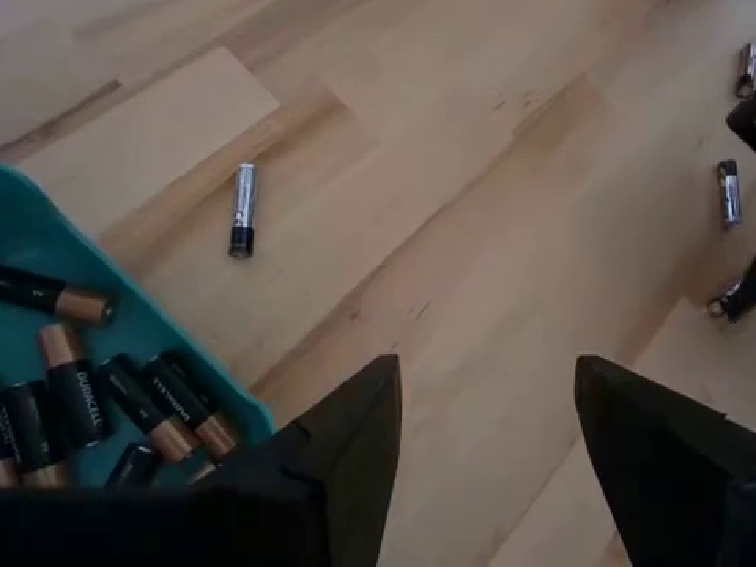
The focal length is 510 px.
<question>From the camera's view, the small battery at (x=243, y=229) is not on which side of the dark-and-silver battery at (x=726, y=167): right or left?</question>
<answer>Right</answer>
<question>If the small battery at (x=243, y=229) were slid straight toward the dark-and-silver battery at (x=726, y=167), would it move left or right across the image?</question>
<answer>Right</answer>
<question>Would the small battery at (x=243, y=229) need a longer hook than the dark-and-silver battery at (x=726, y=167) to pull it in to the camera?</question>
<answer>No</answer>
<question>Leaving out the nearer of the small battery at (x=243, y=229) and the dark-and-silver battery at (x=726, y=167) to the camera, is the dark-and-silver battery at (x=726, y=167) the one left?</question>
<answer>Yes</answer>
